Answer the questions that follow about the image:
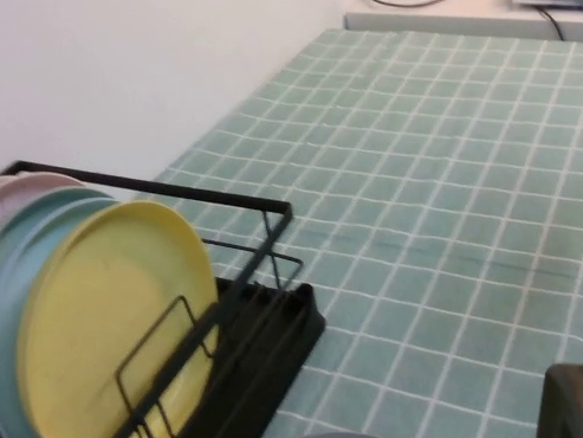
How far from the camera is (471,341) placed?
1.868 feet

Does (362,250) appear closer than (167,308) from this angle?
No

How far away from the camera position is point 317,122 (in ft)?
3.034

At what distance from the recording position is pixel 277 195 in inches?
31.09

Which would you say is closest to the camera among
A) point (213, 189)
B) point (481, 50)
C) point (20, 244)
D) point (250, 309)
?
point (20, 244)

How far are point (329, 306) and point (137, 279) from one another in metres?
0.190

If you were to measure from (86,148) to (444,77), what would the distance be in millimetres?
489

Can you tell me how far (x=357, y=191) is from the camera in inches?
30.63

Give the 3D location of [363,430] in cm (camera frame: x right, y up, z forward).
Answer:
(5.1, -15.1, 51.0)

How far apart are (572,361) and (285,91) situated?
1.955 ft

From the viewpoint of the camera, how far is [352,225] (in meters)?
0.724

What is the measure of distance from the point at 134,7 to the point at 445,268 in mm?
461

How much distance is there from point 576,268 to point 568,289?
3.2 centimetres

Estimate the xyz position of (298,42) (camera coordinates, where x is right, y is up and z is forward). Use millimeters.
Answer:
(11, 277, 1136)

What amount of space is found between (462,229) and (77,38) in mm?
442

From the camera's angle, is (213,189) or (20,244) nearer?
(20,244)

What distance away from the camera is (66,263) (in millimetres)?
449

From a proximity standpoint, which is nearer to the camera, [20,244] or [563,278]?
[20,244]

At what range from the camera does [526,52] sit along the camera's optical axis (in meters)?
1.028

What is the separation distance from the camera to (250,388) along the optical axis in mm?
535

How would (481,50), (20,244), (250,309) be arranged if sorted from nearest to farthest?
(20,244) < (250,309) < (481,50)

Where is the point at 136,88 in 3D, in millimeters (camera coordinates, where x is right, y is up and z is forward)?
(-180, 152, 851)

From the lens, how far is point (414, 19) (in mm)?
1166
